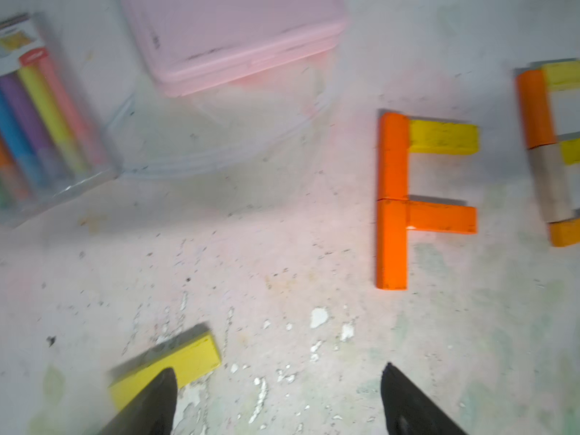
Depth reading at pixel (197, 379)? Give it in mm. 212 mm
Please report the distance between the lens and pixel (512, 186). Give it in mm. 322 mm
Are the camera and pixel (242, 51) separated by more than 400 mm? Return a boolean. false
Camera-to-pixel (7, 397) range? Give it in mm. 176 mm
Give me the direct distance from pixel (232, 259) to pixel (96, 181). Give it in mm. 133 mm
camera to pixel (96, 181) distance pls
Give it in mm. 206 mm
